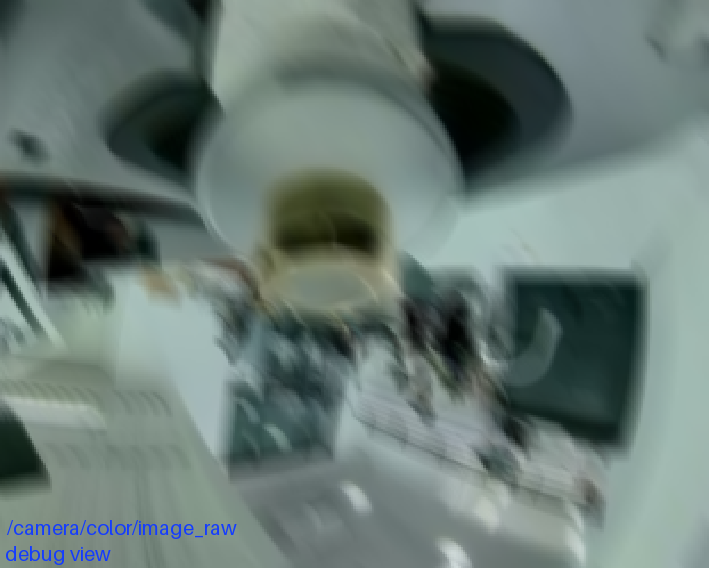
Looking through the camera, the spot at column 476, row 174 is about 0.09 metres away.
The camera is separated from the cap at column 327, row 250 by 0.07 metres.
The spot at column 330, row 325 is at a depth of 2.30 metres.
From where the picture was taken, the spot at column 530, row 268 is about 0.73 metres away.
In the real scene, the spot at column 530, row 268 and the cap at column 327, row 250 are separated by 0.88 metres, point to point.
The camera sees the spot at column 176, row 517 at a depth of 1.16 metres.
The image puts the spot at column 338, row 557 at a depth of 3.02 metres.
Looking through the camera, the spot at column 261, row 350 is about 5.20 metres away.
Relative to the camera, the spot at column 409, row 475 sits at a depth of 5.33 metres.
